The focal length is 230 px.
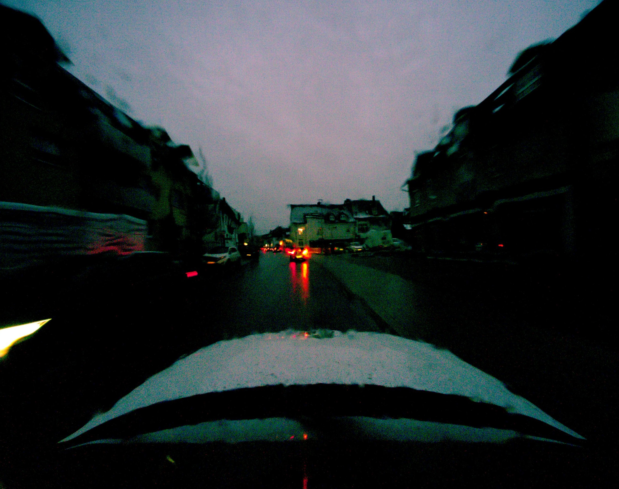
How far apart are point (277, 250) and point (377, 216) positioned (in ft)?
89.8

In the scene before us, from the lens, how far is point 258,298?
23.3 ft

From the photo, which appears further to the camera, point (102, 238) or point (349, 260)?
point (349, 260)

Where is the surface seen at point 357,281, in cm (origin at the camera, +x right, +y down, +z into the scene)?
(176, 151, 931)

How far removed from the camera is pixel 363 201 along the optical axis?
6555 centimetres

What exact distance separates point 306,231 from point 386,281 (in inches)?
1870

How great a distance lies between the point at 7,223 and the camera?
171 inches

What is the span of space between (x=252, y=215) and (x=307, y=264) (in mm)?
19821

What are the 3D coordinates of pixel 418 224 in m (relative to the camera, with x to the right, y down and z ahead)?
(9.57, -1.68, 21.21)

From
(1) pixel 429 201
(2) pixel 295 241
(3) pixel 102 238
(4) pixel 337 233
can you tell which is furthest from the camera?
(2) pixel 295 241

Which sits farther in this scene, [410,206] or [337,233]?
[337,233]

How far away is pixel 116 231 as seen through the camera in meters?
6.68

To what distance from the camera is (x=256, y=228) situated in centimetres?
3949

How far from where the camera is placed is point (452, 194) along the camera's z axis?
16077 millimetres

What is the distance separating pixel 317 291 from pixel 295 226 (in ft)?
159

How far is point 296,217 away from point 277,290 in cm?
4928

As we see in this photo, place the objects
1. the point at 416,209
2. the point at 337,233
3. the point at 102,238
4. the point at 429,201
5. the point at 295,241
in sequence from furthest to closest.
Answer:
the point at 295,241 > the point at 337,233 > the point at 416,209 > the point at 429,201 > the point at 102,238

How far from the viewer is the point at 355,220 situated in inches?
2274

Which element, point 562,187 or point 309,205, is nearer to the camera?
point 562,187

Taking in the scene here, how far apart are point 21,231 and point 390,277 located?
34.0ft

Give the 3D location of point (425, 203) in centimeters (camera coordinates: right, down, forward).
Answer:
(951, -334, 1965)

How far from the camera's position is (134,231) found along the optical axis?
7.31 metres

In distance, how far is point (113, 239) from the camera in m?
6.54
